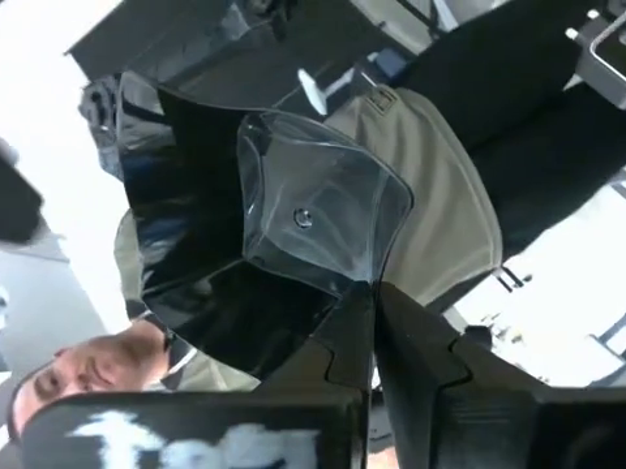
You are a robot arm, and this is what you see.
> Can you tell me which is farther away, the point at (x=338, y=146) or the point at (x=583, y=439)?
The point at (x=338, y=146) is the farther one.
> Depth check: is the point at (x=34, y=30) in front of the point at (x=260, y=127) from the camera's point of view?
Nope
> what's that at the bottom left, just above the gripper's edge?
It's a person's head, seen sideways.
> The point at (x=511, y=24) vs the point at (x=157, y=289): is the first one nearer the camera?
Nope
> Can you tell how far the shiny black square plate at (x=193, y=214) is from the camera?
I'd estimate 5.5 inches.
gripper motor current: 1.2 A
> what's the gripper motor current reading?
1.2 A
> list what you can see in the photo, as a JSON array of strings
["shiny black dish", "clear plastic dish", "person", "gripper fingers"]
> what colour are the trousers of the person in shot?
black
